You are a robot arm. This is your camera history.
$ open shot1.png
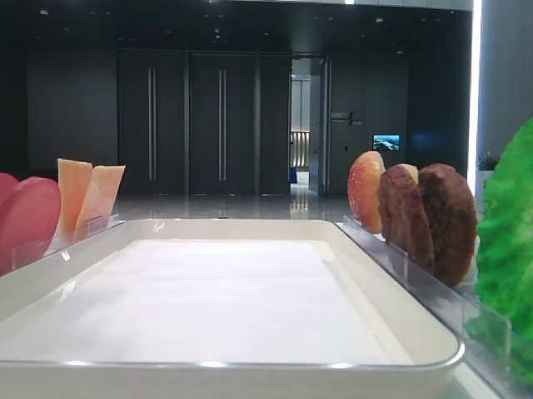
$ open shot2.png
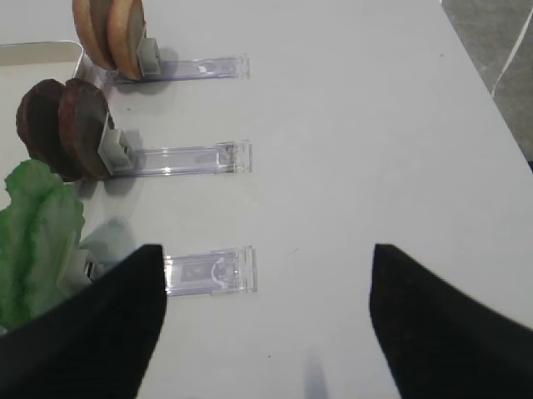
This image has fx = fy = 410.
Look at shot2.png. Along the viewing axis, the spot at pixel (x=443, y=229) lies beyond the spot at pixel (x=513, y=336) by 281 mm.
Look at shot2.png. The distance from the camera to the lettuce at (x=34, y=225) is 232 mm.
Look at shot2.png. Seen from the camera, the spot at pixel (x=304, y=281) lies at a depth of 320 mm.
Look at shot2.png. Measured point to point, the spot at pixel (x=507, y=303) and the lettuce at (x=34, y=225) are 331 mm apart.
